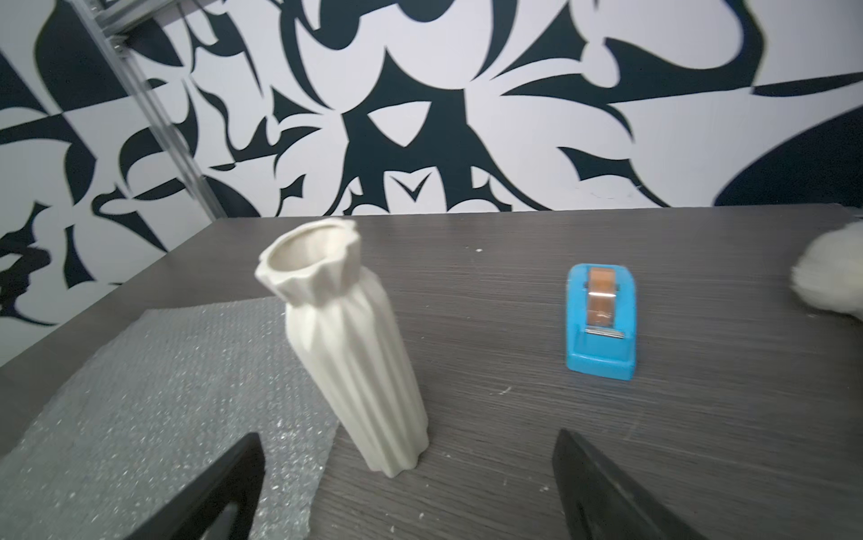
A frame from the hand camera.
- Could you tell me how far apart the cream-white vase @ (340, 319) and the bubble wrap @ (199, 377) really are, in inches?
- 12.9in
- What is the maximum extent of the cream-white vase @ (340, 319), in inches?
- 7.2in
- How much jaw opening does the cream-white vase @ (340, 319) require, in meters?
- 0.054m
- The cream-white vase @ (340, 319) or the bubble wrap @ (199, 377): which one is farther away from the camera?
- the bubble wrap
